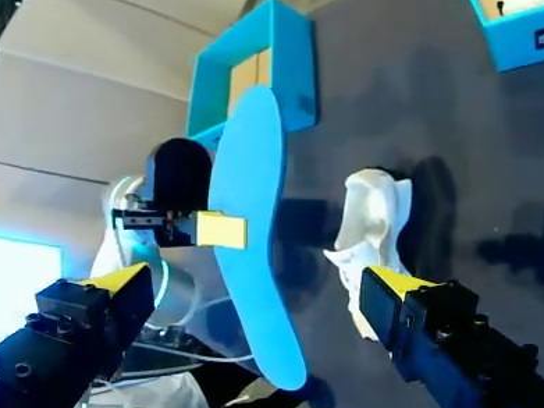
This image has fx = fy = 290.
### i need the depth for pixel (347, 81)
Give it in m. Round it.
0.58 m

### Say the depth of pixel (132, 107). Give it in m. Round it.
1.71 m

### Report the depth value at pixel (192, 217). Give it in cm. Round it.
23 cm

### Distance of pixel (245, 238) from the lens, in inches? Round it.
8 in

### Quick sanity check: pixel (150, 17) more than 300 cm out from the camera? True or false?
False

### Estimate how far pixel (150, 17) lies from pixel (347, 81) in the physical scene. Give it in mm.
2048 mm

